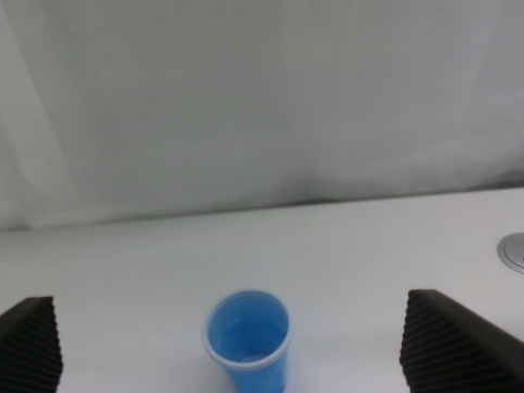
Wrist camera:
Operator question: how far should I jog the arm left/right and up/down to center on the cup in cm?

right by 1.9, down by 19.3

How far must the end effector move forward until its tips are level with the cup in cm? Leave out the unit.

26.9

